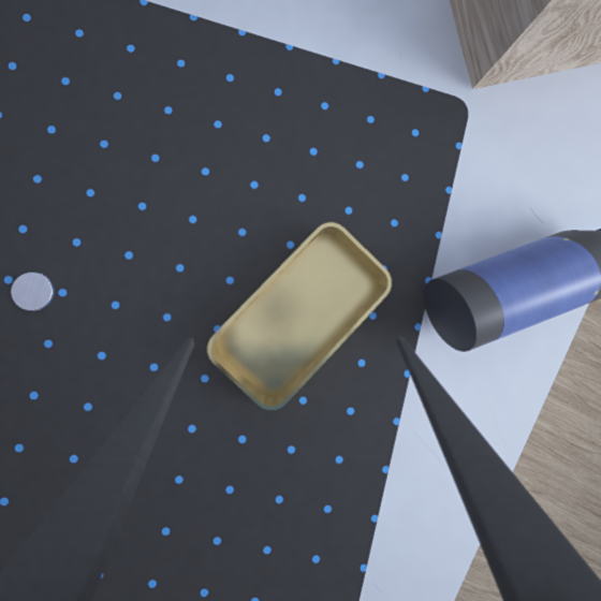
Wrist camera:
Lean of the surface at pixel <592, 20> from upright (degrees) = 0
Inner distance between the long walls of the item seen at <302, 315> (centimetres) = 5
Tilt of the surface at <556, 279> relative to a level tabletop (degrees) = 6
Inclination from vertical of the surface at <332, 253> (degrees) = 90
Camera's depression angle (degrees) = 85
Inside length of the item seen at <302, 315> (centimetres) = 10
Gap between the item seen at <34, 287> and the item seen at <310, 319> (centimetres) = 9
